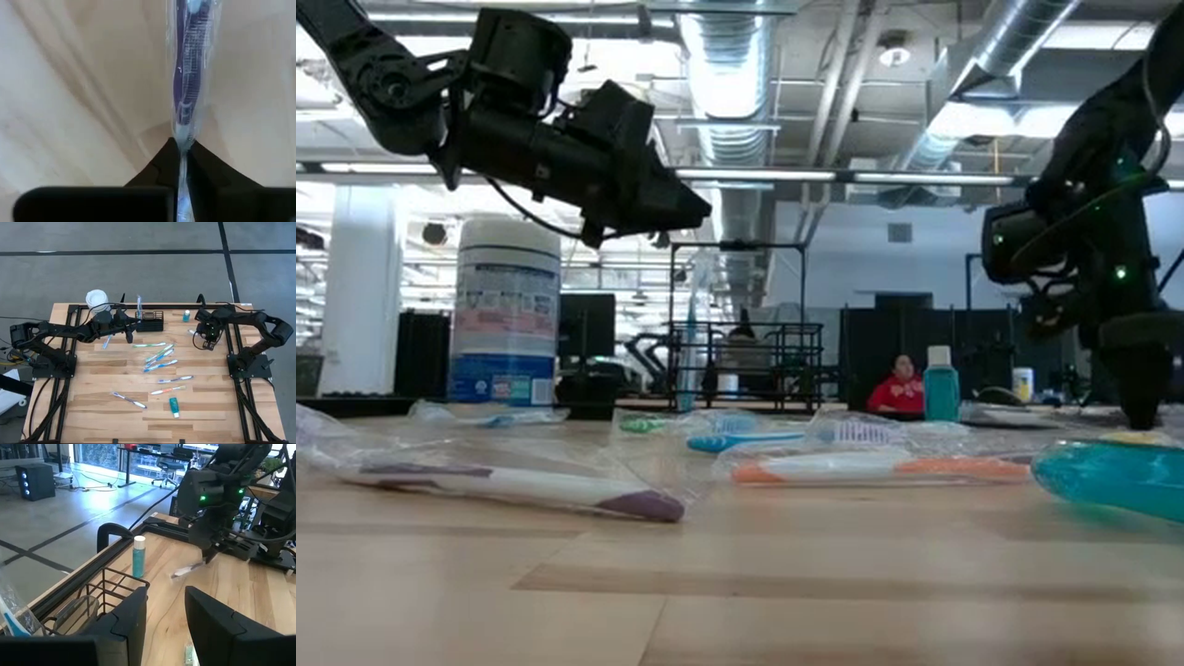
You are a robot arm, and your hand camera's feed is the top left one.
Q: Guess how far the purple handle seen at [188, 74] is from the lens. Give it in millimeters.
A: It's roughly 95 millimeters from the lens.
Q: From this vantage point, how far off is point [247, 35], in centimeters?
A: Approximately 9.0 centimeters.
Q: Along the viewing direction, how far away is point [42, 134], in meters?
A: 0.114 meters from the camera.
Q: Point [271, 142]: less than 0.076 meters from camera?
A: no
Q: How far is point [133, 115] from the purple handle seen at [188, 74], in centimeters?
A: About 3.6 centimeters apart.
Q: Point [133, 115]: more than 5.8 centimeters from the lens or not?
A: yes
